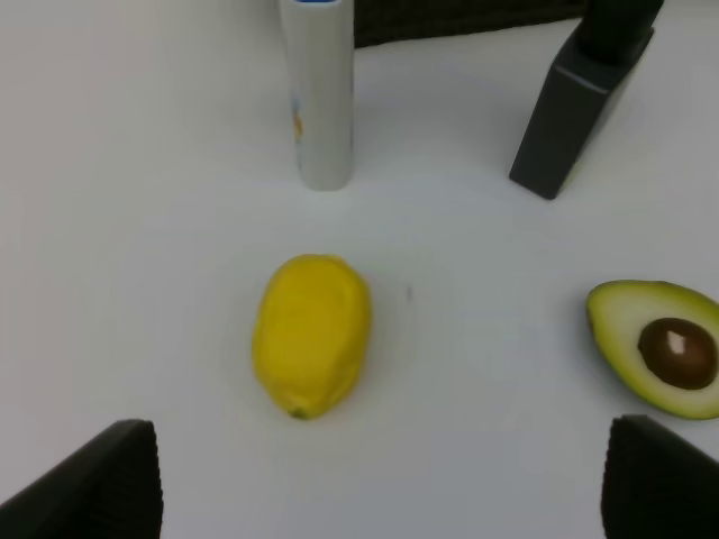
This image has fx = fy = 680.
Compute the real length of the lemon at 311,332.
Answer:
8.1 cm.
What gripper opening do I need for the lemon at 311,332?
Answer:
5.5 cm.
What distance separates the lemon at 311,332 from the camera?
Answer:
32.1 cm.
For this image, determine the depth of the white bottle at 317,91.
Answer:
33.8 cm.
